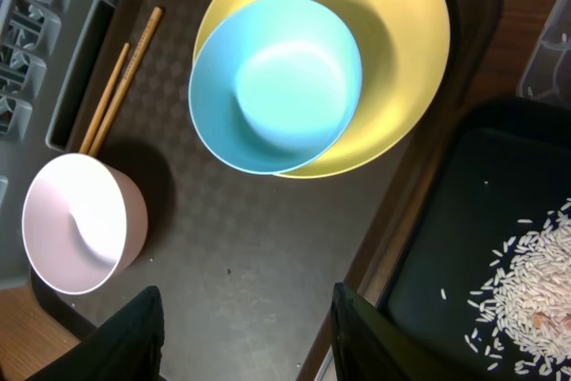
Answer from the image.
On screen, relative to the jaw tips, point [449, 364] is lower.
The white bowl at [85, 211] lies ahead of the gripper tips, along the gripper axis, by 23 centimetres.
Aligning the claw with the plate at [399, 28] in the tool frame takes 11 centimetres to the right and 7 centimetres up.
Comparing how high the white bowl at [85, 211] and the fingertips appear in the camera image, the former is higher.
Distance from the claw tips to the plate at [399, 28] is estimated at 24 centimetres.
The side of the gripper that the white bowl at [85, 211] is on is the left.
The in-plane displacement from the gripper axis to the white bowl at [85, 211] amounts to 16 centimetres to the left and 9 centimetres down.
